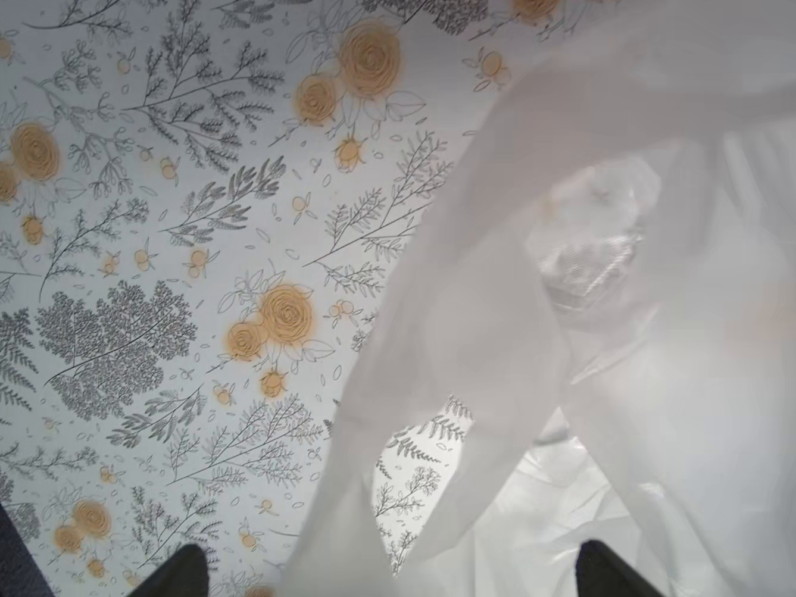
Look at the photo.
### What lateral and vertical jog brings the TCP onto the line toward the bag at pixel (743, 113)?
A) right 0.214 meters, down 0.090 meters
B) right 0.214 meters, up 0.090 meters
C) left 0.214 meters, up 0.090 meters
D) left 0.214 meters, down 0.090 meters
B) right 0.214 meters, up 0.090 meters

### how far forward along the gripper's axis is the bag relative to the finger tips
A) 0.207 meters
B) 0.382 meters
A) 0.207 meters

